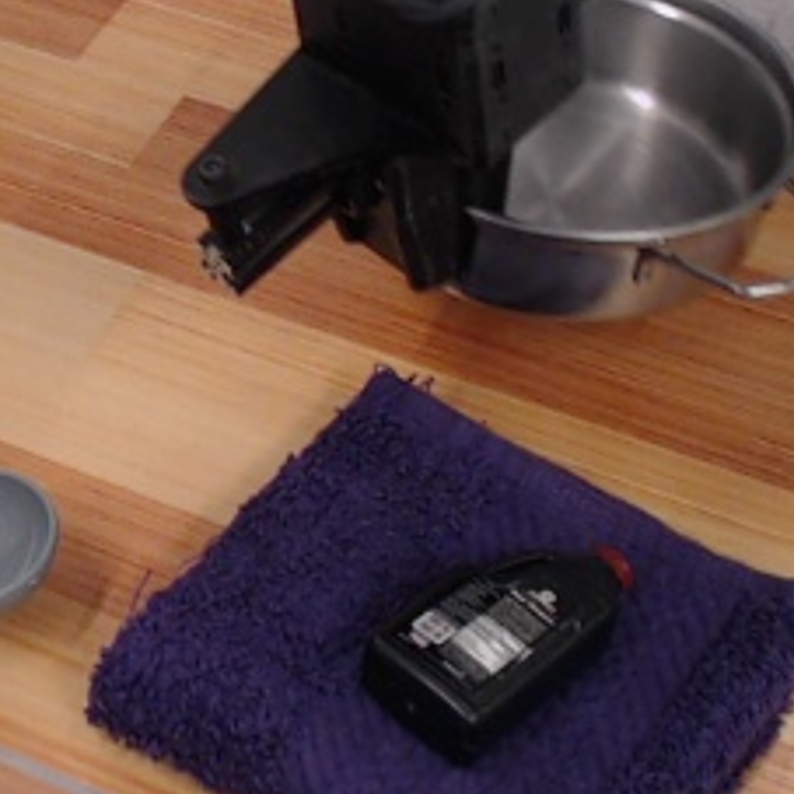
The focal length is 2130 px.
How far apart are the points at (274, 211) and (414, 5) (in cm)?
5.7
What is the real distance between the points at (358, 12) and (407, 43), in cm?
1.2
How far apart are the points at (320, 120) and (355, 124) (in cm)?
0.7
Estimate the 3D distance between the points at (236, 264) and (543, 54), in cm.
6.9
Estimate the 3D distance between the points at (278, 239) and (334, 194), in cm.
1.5
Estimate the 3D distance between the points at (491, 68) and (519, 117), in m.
0.018
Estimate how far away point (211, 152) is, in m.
0.387
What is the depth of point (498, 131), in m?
0.372
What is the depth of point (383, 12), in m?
0.366
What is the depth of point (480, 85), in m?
0.361
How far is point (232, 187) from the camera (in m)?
0.381
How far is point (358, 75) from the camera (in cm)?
38.9
